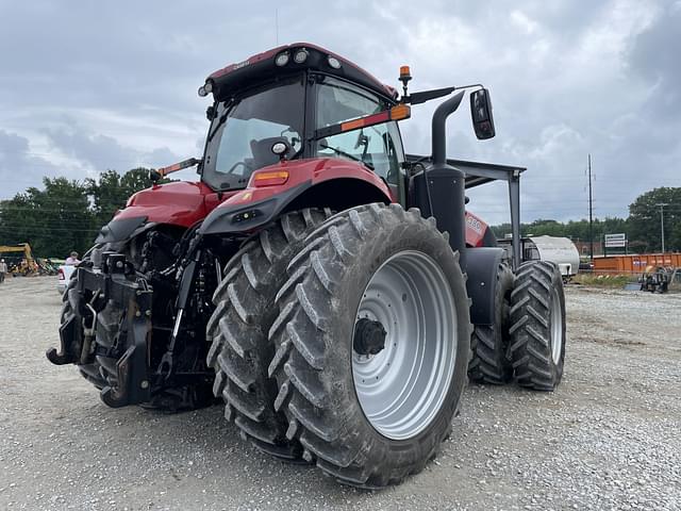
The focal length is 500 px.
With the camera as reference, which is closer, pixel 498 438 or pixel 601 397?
pixel 498 438

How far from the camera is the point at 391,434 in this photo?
8.47 ft

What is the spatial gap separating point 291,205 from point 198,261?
2.05ft

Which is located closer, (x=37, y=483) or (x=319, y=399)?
(x=319, y=399)

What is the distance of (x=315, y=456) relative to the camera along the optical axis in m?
2.25

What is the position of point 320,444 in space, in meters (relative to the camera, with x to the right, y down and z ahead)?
(-0.09, 0.83, 2.21)

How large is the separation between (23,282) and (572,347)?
31.4 meters

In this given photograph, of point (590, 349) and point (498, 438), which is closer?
point (498, 438)

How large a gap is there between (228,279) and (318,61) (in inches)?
64.4

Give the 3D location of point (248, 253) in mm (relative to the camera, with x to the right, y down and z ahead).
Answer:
(-451, -8, 2467)

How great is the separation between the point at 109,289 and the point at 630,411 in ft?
12.6

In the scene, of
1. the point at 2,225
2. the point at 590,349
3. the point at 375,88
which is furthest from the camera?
the point at 2,225

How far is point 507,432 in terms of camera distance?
3.37m

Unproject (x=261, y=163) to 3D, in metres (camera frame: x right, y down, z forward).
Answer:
(-0.54, -0.63, 3.44)

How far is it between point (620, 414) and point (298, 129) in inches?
125

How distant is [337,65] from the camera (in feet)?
10.9

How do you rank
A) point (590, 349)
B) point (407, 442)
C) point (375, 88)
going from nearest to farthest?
point (407, 442) < point (375, 88) < point (590, 349)

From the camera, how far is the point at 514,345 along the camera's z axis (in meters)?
4.32

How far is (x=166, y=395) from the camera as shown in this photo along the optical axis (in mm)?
3449

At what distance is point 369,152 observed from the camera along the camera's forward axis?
3744 mm

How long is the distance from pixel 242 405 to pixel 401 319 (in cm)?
118

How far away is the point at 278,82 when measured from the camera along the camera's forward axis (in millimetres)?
3383

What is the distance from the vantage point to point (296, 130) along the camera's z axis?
3.25 meters
